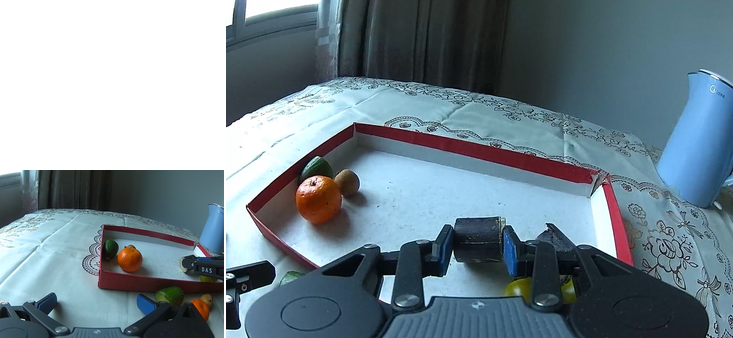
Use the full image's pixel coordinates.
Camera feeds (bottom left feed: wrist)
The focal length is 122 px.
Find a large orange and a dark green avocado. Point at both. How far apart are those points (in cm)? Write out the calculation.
Large orange: pixel (129, 259), depth ≈ 18.6 cm
Dark green avocado: pixel (109, 249), depth ≈ 21.5 cm
Offset in the image plane ≈ 3.4 cm
Depth offset = 21.5 - 18.6 = 2.9 cm
Total distance = √(offset in the image plane² + depth offset²) = √(3.4² + 2.9²) = 4.5 cm
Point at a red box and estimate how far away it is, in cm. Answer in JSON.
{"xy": [149, 282], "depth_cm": 15.3}
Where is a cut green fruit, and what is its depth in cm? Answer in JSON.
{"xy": [170, 296], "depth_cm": 13.1}
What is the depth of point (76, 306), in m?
0.144
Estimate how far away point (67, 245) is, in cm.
26.7
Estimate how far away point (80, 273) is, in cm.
19.5
